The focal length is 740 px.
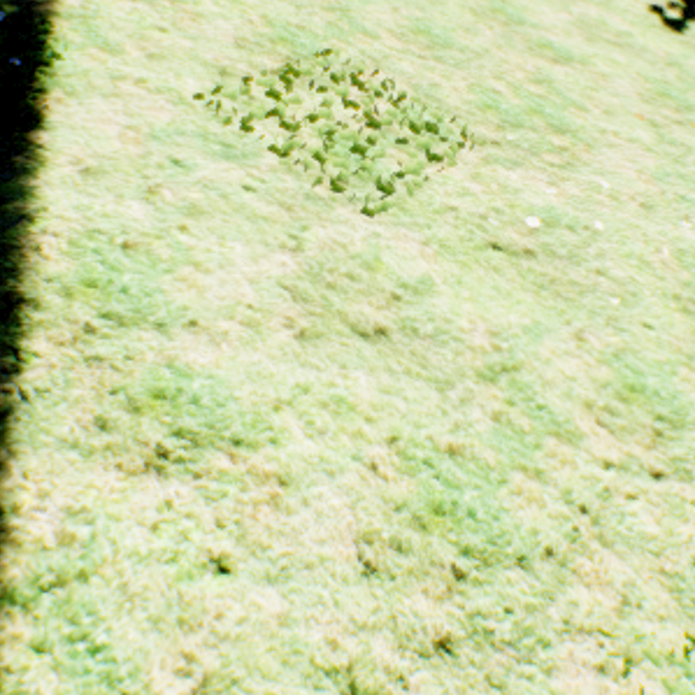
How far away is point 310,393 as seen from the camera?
3627mm

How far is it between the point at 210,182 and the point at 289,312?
1.06 metres

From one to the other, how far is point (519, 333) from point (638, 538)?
122 cm

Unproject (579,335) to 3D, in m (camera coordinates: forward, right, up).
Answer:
(4.39, 1.38, 0.09)

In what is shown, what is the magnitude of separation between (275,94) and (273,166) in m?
0.77

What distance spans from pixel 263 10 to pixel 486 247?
300 centimetres

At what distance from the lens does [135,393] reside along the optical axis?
3.38 metres

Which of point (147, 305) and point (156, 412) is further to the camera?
point (147, 305)

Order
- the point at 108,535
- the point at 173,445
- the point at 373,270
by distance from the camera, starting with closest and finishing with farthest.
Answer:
1. the point at 108,535
2. the point at 173,445
3. the point at 373,270

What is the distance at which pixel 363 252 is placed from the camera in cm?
435

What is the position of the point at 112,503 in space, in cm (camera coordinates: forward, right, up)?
(307, -89, -56)

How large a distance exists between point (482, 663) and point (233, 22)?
4.81 m

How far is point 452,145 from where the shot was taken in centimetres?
528

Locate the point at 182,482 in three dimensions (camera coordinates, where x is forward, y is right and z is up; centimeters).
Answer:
(320, -66, -50)

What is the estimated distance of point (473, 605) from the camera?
3.20 meters

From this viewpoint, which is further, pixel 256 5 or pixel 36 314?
pixel 256 5

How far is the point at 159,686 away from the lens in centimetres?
275

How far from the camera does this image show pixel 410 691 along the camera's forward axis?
2.94 meters

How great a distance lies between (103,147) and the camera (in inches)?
170

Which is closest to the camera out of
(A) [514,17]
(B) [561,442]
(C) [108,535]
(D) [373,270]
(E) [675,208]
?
(C) [108,535]

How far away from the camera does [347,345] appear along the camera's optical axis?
153 inches

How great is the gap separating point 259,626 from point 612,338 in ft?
8.69

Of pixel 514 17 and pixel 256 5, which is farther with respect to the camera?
pixel 514 17
